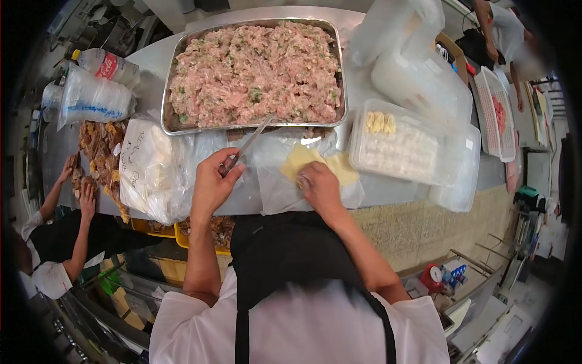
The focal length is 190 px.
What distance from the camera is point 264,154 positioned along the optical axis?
0.481 m

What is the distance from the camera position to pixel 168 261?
59.23 inches

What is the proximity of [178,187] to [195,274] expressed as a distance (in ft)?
0.693

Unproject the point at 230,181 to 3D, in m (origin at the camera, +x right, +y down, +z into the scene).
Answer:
(-0.101, 0.000, 0.303)

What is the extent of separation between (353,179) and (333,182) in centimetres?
15.4

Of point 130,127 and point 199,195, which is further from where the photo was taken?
point 130,127

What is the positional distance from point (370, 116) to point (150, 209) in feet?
2.068

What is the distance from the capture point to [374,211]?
4.903 ft

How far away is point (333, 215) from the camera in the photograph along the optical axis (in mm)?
364

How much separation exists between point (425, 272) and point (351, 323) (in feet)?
6.059

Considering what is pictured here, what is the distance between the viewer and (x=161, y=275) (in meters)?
1.499

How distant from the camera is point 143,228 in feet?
4.073

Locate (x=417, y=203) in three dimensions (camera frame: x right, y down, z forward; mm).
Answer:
(1254, 214, 1526)

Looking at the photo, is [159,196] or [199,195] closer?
[199,195]

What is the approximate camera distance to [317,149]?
482mm

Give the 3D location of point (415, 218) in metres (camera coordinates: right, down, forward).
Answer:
(1.241, 0.366, 1.531)

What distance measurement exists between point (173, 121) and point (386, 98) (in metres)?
0.645

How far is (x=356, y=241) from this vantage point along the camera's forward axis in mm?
355

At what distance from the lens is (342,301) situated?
195 mm

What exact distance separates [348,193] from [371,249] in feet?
0.589
